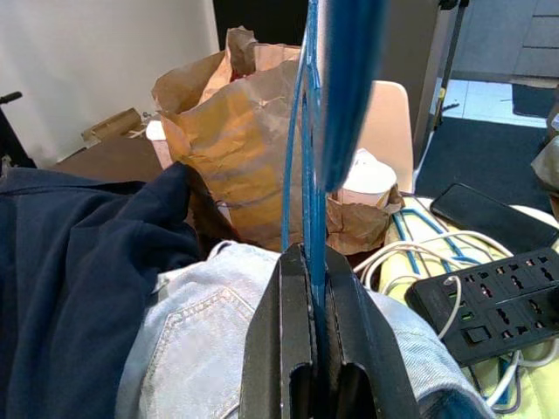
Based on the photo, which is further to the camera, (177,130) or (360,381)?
(177,130)

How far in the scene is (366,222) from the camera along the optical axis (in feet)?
1.54

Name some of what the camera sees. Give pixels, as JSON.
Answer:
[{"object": "hanger", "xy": [348, 79]}]

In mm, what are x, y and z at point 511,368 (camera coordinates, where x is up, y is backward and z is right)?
(-150, -325, 213)

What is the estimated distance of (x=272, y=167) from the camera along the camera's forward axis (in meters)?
0.45

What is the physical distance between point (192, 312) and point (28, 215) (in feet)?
0.84

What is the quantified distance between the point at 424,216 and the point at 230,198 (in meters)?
0.29

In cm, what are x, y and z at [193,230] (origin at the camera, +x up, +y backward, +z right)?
(-3.2, -44.0, -10.4)

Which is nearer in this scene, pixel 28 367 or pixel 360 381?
pixel 360 381

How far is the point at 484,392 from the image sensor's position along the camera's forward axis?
1.072 ft

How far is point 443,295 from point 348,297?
0.32 m

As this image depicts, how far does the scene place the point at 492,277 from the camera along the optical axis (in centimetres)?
36.7

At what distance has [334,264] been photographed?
0.09 meters

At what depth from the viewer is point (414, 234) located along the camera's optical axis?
1.667ft

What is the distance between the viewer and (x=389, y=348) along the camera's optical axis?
2.77 inches

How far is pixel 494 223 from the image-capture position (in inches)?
20.50

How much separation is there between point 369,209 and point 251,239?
17.4 cm

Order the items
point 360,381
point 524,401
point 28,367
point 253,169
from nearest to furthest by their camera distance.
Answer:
point 360,381 < point 28,367 < point 524,401 < point 253,169
